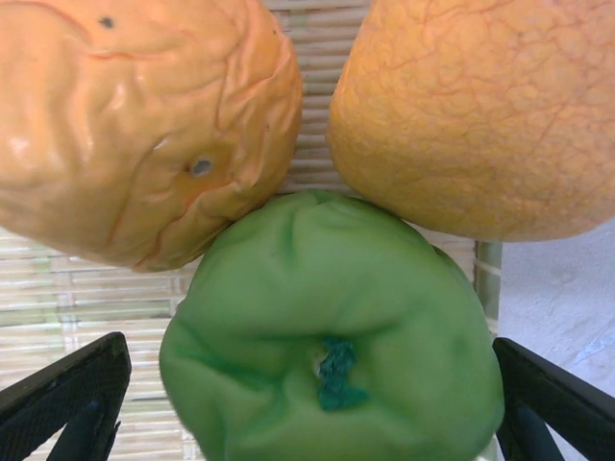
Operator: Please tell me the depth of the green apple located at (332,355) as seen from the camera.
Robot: The camera is separated from the green apple located at (332,355) by 6cm.
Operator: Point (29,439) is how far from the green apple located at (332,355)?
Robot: Going straight from the green apple located at (332,355) to point (29,439) covers 5cm.
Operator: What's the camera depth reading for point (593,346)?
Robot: The range from the camera to point (593,346) is 14cm.
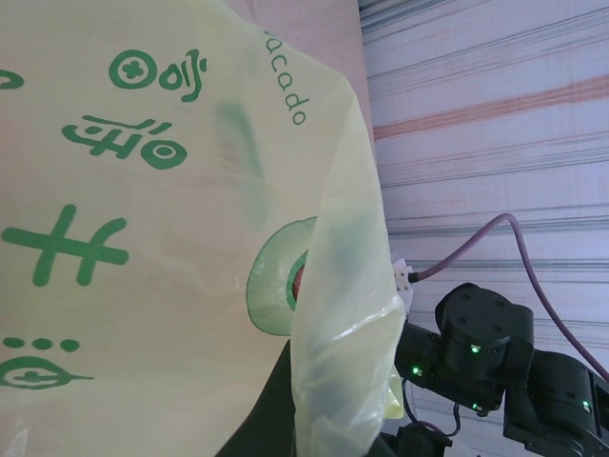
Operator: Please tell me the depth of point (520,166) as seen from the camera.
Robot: The camera is separated from point (520,166) by 68cm.
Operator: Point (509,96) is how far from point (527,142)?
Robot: Going straight from point (527,142) to point (509,96) covers 9cm.
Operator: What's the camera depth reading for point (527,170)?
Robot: The range from the camera to point (527,170) is 67cm.
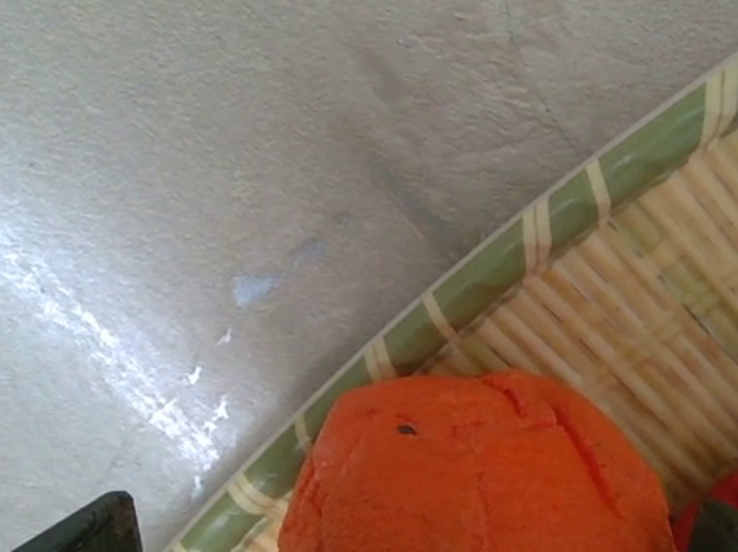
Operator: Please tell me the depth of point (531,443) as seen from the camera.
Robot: The camera is separated from point (531,443) by 9cm.
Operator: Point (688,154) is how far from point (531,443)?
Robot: Going straight from point (531,443) to point (688,154) covers 5cm.
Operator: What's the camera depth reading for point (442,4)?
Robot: The range from the camera to point (442,4) is 11cm.
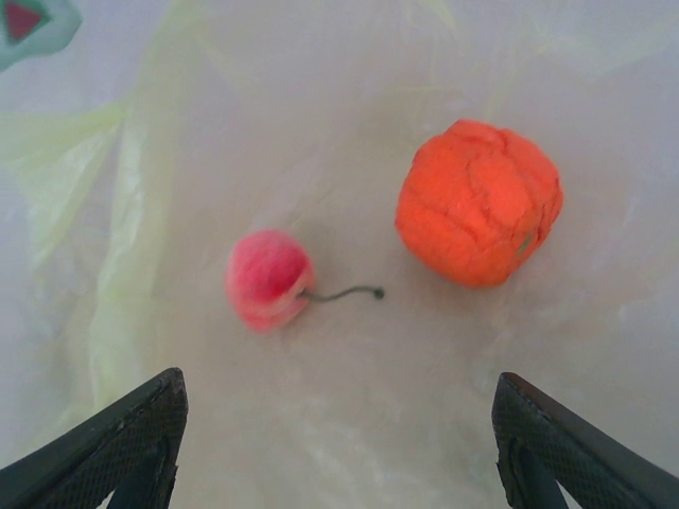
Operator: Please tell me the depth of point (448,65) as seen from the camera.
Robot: The camera is separated from point (448,65) by 25cm.
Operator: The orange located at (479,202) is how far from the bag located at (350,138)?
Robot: Going straight from the bag located at (350,138) to the orange located at (479,202) covers 12cm.
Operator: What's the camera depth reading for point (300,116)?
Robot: The range from the camera to point (300,116) is 26cm.
